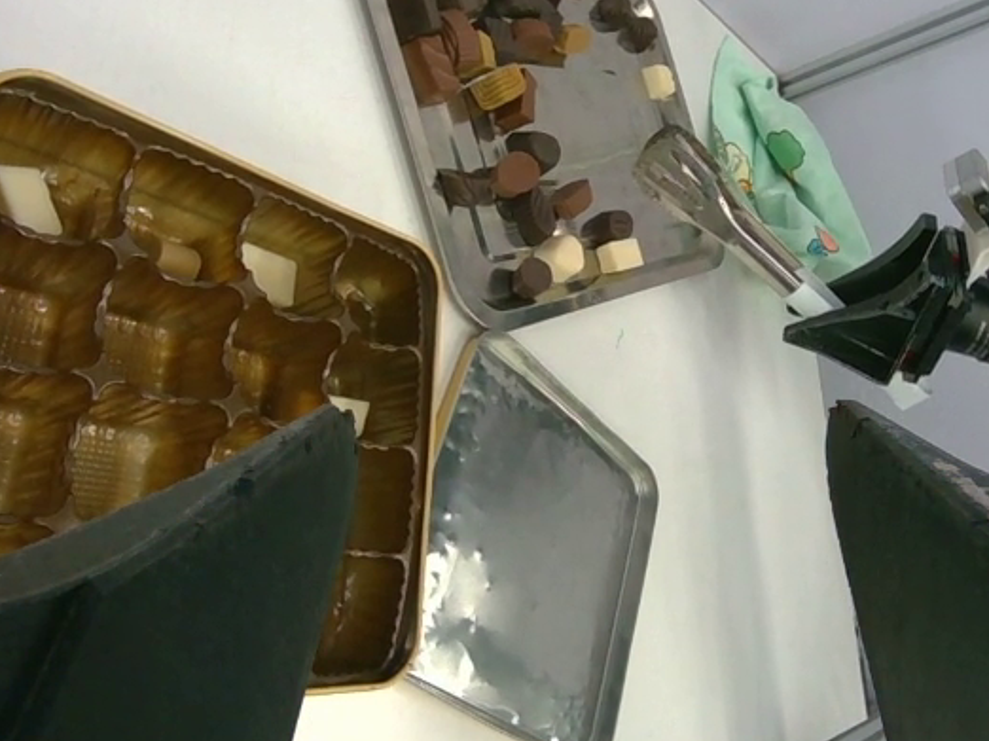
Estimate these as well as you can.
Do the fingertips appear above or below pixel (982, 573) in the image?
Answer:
above
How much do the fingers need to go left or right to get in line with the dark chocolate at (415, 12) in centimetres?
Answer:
9.6 left
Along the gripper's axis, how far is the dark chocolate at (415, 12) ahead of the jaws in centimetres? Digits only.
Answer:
33.3
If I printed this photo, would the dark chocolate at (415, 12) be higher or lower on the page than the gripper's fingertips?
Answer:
higher
